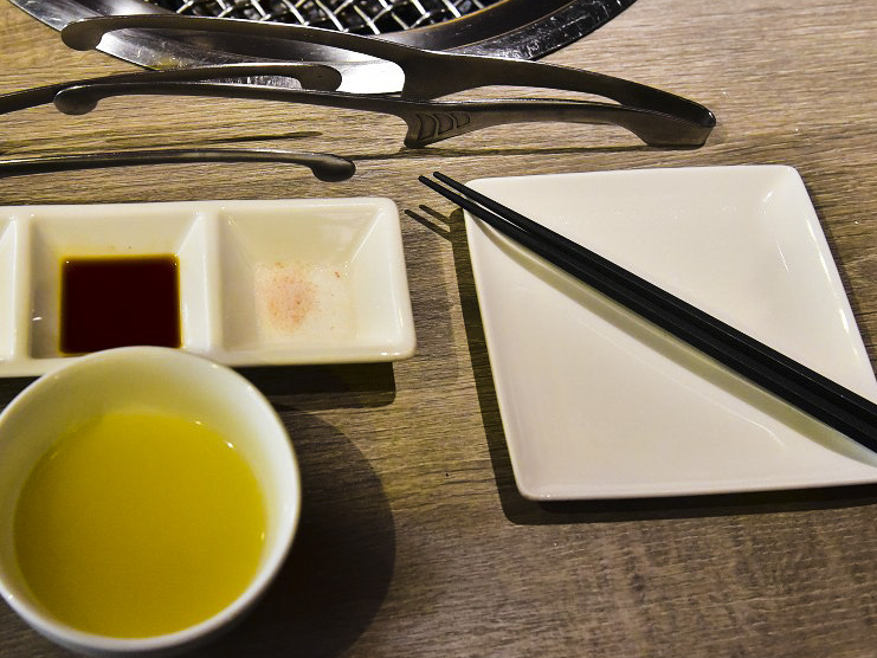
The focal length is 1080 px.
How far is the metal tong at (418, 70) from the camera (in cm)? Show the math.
Opposite edges: (61, 41), (705, 140)
True span ~ 27.6 cm
Apparent span = sqrt((705 - 61)**2 + (140 - 41)**2) = 652 px
Distance from the camera = focal length * true span / apparent span = 1080 * 27.6 / 652 = 45.7 cm
